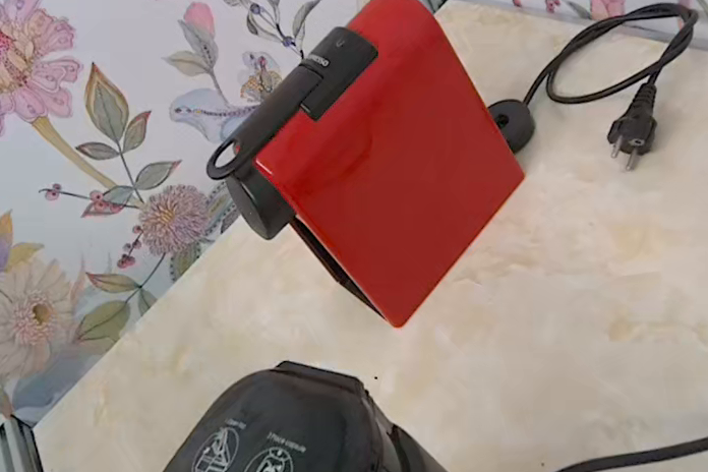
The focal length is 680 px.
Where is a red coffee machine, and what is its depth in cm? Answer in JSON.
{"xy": [372, 160], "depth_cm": 53.7}
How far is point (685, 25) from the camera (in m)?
0.609
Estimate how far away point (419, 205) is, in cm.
57.1
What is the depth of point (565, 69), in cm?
70.3
